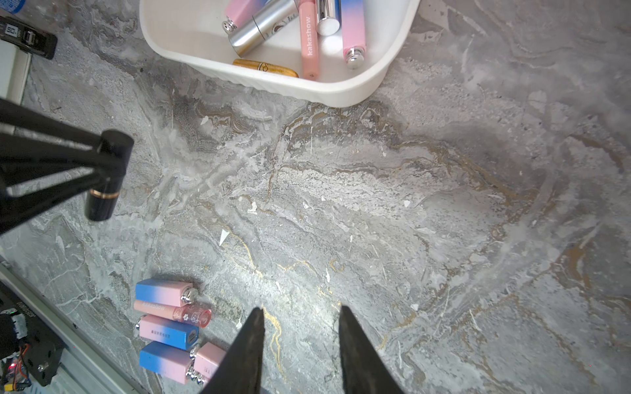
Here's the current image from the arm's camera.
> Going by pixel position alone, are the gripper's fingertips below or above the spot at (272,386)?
Above.
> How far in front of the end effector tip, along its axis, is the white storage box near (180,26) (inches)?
8.8 in.
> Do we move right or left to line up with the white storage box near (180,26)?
Left.
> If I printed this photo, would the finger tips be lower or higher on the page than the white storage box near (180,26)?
Lower.
